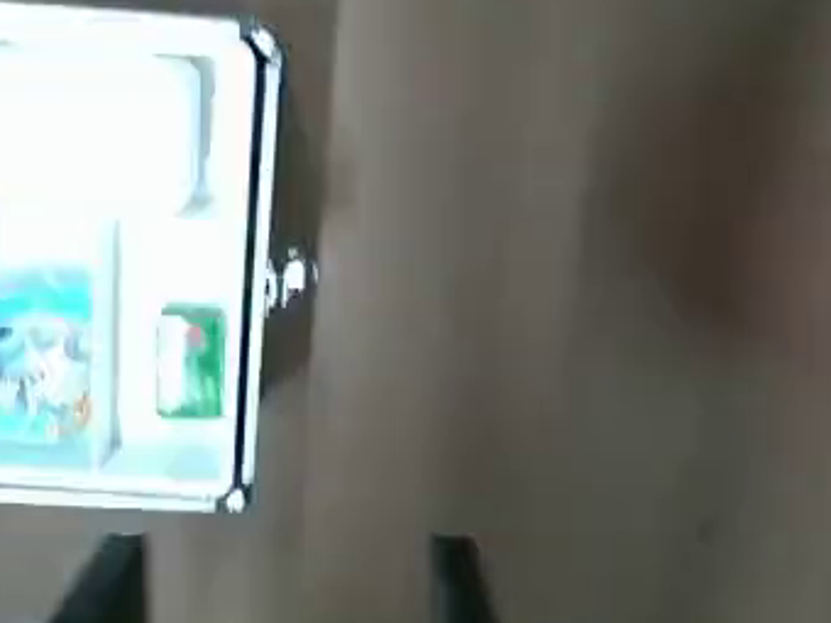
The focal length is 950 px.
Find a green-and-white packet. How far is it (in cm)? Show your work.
Pixel: (191, 362)
Endpoints: (157, 360), (226, 360)
Size in pixels = 226 - 157 = 69 px
Physical size ≈ 3.7 cm
Distance from the camera = focal length · physical size / size in pixels = 950 · 3.7 / 69 = 50.9 cm
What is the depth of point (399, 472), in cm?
63.7
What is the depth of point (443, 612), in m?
0.13
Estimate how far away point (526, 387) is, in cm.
62.4
